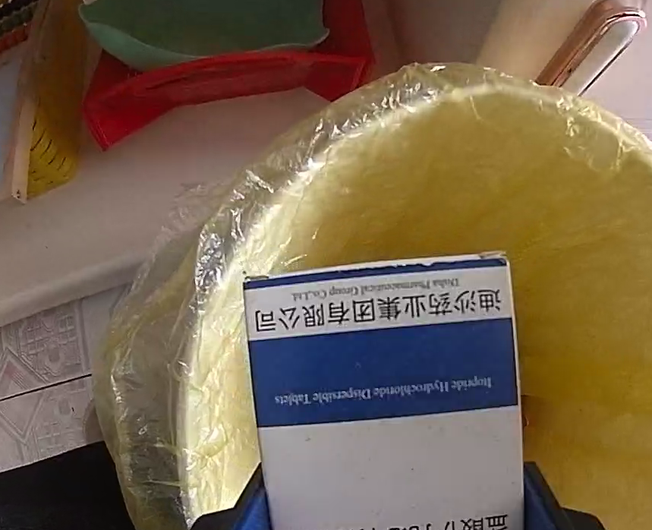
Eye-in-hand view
Q1. If you measured from the camera, would the surface at column 117, row 235 or the white-and-blue medicine box seen at column 388, row 426 be closer? It may not be in the frame, in which case answer unknown.
A1. the white-and-blue medicine box seen at column 388, row 426

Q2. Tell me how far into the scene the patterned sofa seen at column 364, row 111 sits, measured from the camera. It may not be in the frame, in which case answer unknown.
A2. unknown

